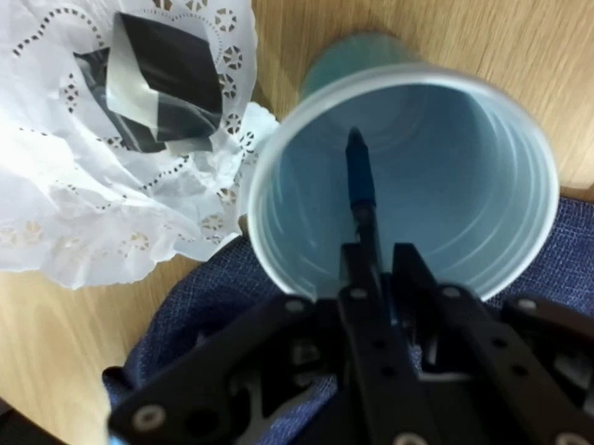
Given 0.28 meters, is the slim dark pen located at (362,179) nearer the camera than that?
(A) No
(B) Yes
B
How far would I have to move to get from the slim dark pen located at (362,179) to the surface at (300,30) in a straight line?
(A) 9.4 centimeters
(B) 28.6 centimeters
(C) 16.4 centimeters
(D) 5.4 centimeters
A
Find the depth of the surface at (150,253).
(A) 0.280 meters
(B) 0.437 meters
A
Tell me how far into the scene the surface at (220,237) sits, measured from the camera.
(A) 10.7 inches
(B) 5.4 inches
A
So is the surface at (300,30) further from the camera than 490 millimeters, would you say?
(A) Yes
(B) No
B
